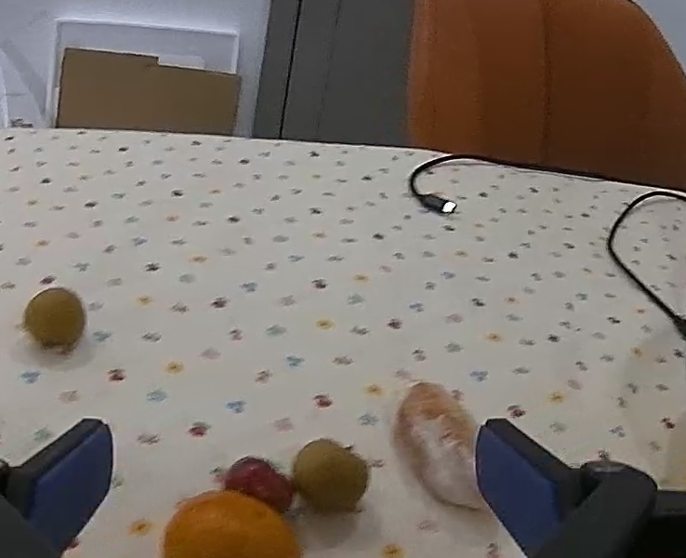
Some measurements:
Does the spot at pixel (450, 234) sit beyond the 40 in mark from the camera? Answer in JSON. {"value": false}
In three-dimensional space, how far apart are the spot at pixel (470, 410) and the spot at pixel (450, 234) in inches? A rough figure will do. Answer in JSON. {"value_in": 7}
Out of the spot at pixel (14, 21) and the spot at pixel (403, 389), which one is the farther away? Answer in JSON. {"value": "spot at pixel (14, 21)"}
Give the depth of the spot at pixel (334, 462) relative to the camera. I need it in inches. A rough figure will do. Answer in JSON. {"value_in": 10}
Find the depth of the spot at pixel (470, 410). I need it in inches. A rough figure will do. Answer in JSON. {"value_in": 12}
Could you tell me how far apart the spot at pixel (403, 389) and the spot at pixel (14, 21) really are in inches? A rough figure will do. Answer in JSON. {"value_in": 64}
